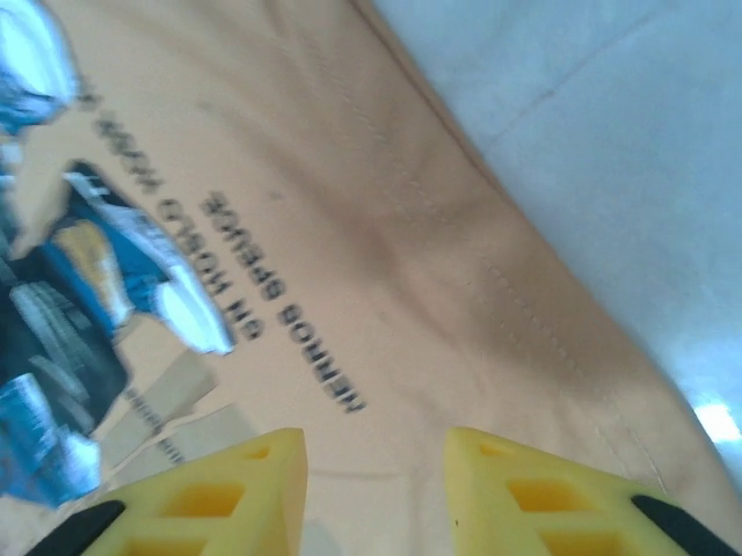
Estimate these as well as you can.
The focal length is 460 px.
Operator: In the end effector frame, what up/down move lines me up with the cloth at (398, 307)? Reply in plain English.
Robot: In the tool frame, the up-or-down offset from the tool line to the cloth at (398, 307) is 1.4 cm up.
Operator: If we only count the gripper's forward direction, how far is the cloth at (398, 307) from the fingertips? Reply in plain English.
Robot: Ignoring sideways offset, the cloth at (398, 307) is ahead of the fingertips along the gripper's pointing direction by 3.5 cm.
